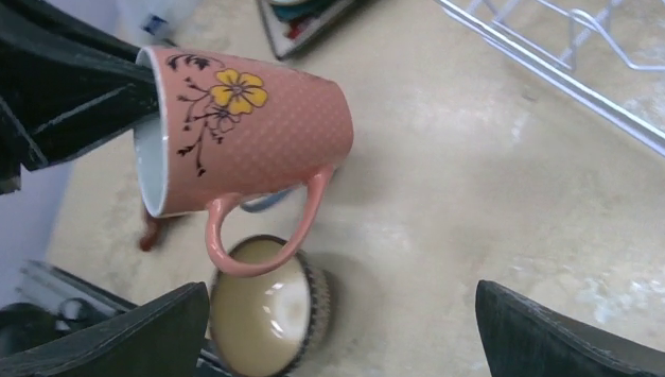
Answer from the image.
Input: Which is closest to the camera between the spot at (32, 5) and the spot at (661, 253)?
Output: spot at (32, 5)
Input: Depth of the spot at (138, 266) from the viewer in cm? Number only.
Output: 56.9
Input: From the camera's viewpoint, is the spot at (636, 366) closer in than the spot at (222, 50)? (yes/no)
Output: yes
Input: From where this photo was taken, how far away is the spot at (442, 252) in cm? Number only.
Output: 34.8
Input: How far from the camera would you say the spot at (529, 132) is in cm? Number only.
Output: 32.8
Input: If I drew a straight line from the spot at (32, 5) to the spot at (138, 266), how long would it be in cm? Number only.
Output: 41.8
